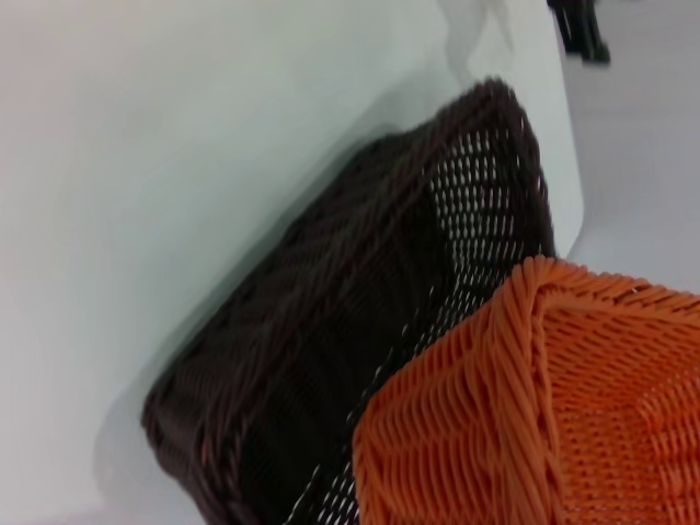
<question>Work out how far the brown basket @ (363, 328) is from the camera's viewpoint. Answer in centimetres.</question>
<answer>45.6 centimetres.</answer>
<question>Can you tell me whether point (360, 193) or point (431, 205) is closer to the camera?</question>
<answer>Point (360, 193).</answer>
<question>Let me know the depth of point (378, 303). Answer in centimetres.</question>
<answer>46.6 centimetres.</answer>
